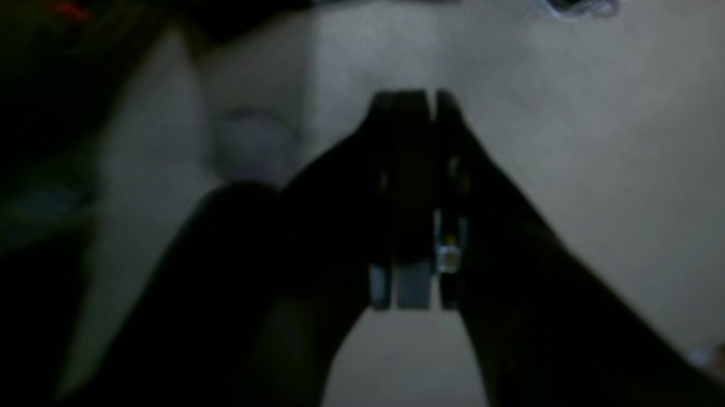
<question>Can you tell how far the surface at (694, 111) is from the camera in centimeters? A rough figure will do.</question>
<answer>18</answer>
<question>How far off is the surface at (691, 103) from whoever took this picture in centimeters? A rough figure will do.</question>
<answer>17</answer>
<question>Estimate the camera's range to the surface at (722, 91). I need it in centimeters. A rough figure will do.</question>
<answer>17</answer>
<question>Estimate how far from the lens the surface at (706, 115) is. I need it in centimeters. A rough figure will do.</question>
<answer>18</answer>
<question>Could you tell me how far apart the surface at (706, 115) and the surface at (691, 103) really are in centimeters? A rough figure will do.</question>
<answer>1</answer>
